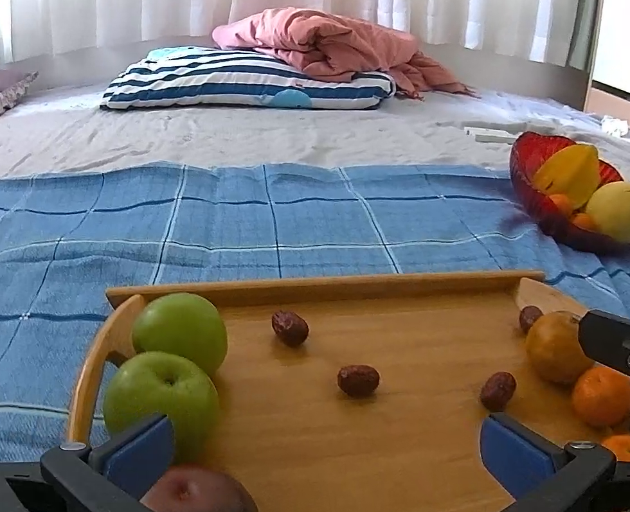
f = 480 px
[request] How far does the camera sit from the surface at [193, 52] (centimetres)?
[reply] Depth: 120.9 centimetres.
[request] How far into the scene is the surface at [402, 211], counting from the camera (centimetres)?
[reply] Maybe 56.1 centimetres.
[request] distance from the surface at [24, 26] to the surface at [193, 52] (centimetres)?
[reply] I'd say 74.3 centimetres.
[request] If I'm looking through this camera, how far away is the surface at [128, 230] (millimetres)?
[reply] Close to 468 millimetres.
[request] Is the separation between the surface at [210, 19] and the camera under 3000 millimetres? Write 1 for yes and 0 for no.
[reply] 1
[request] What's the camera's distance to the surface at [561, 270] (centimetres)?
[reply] The surface at [561, 270] sits about 44.9 centimetres away.
